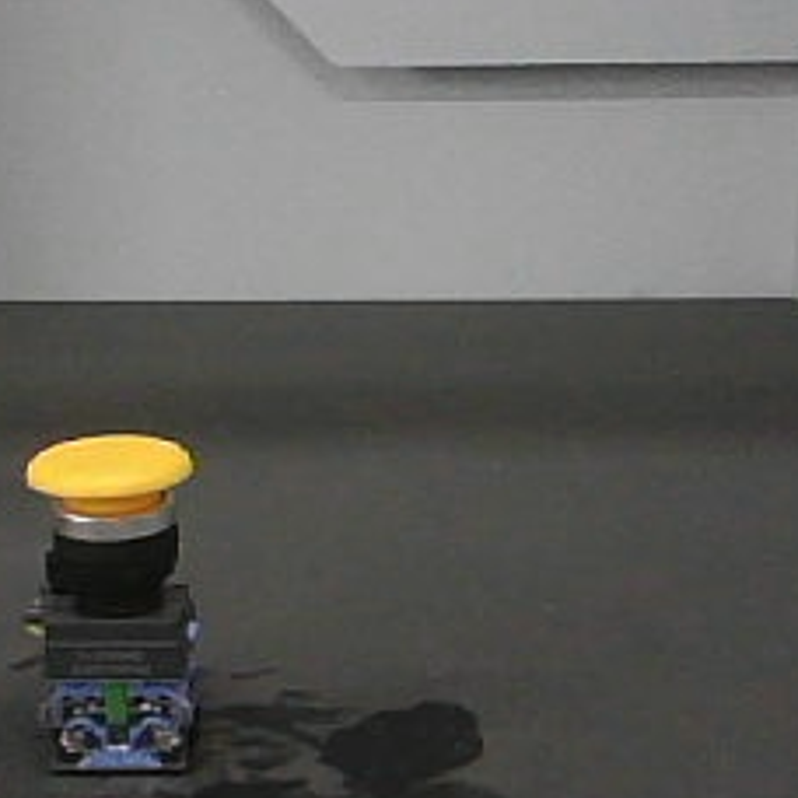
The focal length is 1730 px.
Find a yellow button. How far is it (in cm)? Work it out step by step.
Location: (113, 474)
Endpoints: (26, 476), (190, 476)
Size in the image = 190 - 26 = 164 px
True size ~ 3.8 cm
Distance = focal length * true size / size in the image = 1730 * 3.8 / 164 = 40.1 cm
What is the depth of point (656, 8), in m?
0.91
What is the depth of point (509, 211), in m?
0.98
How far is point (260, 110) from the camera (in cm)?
96.1
